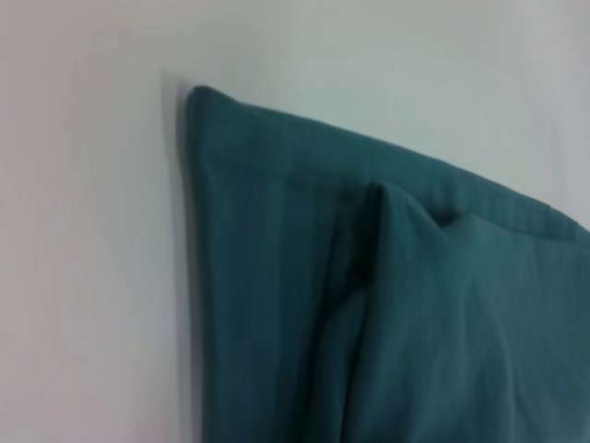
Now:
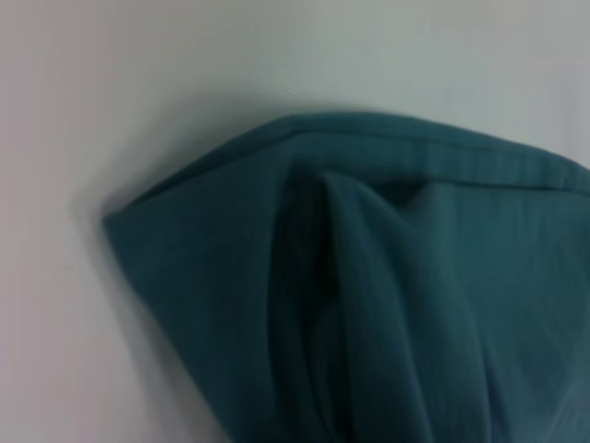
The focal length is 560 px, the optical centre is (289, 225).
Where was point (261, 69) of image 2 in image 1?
[324, 103]
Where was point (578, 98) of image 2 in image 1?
[568, 161]
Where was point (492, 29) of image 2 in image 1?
[497, 93]
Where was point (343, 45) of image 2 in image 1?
[384, 91]
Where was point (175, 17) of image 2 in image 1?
[262, 54]
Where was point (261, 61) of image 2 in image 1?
[324, 96]
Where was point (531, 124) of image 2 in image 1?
[532, 178]
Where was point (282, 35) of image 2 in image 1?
[340, 76]
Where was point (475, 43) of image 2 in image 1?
[484, 103]
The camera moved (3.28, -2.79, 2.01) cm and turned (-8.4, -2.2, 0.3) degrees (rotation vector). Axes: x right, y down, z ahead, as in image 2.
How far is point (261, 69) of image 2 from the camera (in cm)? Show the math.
Same point in image 1: (324, 103)
Lens distortion: small
Without the rotation = (324, 103) rotated by (8.4, 2.2, -0.3) degrees = (347, 13)
Shift in x = 347 - 261 = 86 px
Pixels from centre = 347 - 289 = 58 px
Depth = (focal length × move right - pixels from centre × move ahead) / shift = (560 × 3.28 - 58 × 2.01) / 86 = (1836.8 - 116.58) / 86 = 1720.22 / 86 = 20.0 cm
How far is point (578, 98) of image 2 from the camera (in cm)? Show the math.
Same point in image 1: (568, 161)
Lens distortion: small
Without the rotation = (568, 161) rotated by (8.4, 2.2, -0.3) degrees = (603, 72)
Shift in y = 72 - 98 = -26 px
Pixels from centre = 72 - 225 = -153 px
Depth = (focal length × move down - pixels from centre × move ahead) / shift = (560 × (-2.79) - (-153) × 2.01) / (-26) = (-1562.4 - (-307.53)) / (-26) = -1254.87 / (-26) = 48.3 cm
